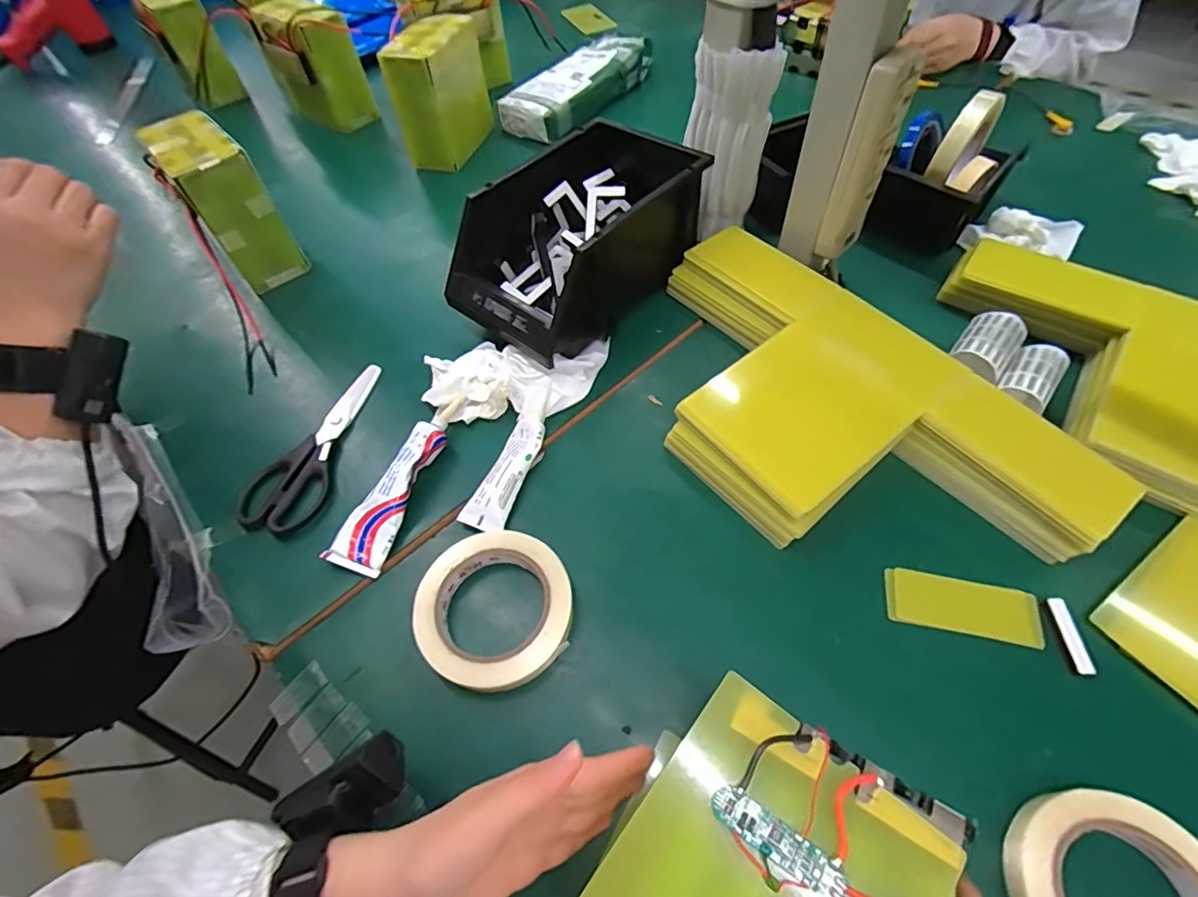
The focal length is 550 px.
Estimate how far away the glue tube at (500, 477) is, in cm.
47.7
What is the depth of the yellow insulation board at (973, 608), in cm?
40.5
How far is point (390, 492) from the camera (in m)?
0.46
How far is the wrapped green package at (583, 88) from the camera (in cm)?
86.9
